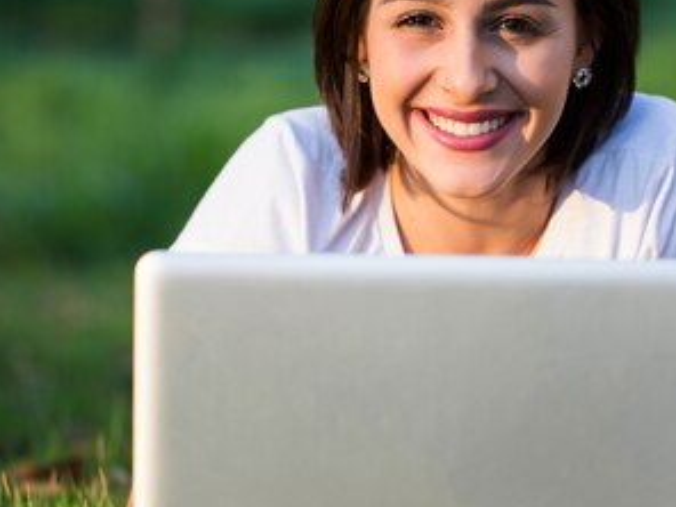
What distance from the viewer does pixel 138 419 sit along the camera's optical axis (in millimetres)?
2542

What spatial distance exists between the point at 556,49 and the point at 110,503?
121cm

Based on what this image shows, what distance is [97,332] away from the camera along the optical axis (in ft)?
24.3

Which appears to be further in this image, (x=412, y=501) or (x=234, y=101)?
(x=234, y=101)

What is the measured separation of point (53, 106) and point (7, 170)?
1.16 meters

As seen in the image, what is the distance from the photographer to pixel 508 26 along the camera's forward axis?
10.2ft

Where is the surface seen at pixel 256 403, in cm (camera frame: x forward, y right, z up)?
(250, -10, -19)

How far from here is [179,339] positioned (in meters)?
2.49

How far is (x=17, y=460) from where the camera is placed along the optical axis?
4987mm

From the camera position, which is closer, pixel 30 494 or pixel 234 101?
pixel 30 494

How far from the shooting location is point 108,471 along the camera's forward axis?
4513 mm

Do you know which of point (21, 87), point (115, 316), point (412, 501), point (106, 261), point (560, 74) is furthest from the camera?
point (21, 87)

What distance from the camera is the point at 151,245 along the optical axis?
11241 millimetres

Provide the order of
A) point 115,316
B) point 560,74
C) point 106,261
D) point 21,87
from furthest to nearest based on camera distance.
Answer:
point 21,87 → point 106,261 → point 115,316 → point 560,74

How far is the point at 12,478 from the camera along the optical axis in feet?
14.9

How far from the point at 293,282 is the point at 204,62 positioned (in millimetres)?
11460

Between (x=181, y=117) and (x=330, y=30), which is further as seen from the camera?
(x=181, y=117)

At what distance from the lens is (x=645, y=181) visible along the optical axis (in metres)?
3.25

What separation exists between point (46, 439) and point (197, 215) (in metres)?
2.08

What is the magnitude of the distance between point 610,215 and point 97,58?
10892 mm

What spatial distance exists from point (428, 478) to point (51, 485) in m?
1.89

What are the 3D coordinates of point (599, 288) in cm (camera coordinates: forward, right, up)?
(246, 33, -4)

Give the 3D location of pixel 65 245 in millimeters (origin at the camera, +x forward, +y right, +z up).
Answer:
(11147, -1552, 46)
